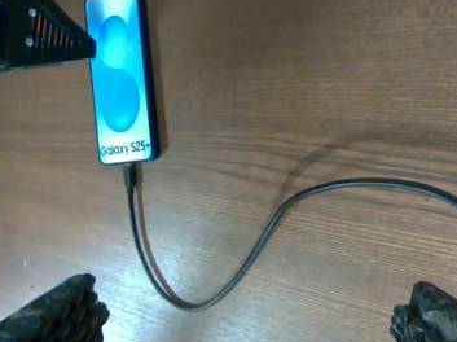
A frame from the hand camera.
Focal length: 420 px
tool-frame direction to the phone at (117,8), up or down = up
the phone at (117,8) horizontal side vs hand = left
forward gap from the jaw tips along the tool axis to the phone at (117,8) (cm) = 31.2
